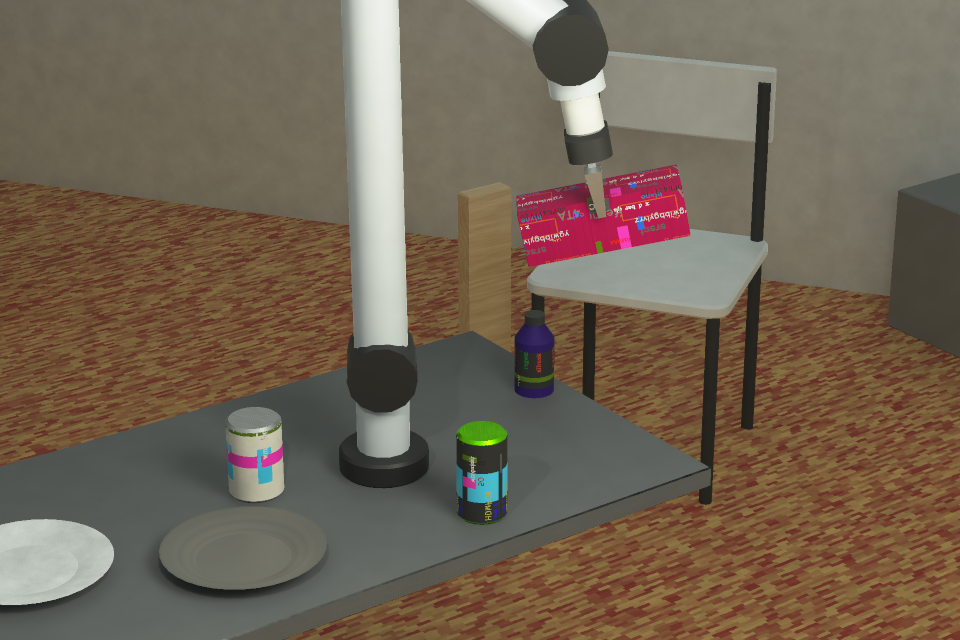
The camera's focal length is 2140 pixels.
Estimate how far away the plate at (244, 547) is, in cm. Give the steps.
Actual span ≈ 21.1 cm
Endpoints: (159, 555), (326, 540)
Apparent span = √((326 − 159)² + (555 − 540)²) = 168 px
Depth = focal length × actual span ÷ apparent span = 2140 × 21.1 ÷ 168 = 268.8 cm
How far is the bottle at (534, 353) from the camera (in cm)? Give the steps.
Actual span ≈ 13.0 cm
Endpoints: (534, 310), (534, 397)
Apparent span = 397 − 310 = 87 px
Depth = focal length × actual span ÷ apparent span = 2140 × 13.0 ÷ 87 = 319.8 cm
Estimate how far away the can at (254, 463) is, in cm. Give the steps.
Actual span ≈ 12.6 cm
Endpoints: (252, 407), (256, 502)
Apparent span = √((256 − 252)² + (502 − 407)²) = 95 px
Depth = focal length × actual span ÷ apparent span = 2140 × 12.6 ÷ 95 = 283.8 cm
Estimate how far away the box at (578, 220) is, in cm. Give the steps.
Actual span ≈ 21.3 cm
Endpoints: (521, 231), (683, 200)
Apparent span = √((683 − 521)² + (231 − 200)²) = 165 px
Depth = focal length × actual span ÷ apparent span = 2140 × 21.3 ÷ 165 = 276.3 cm
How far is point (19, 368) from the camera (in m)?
5.20
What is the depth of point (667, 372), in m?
5.17
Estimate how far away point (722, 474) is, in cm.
468.6
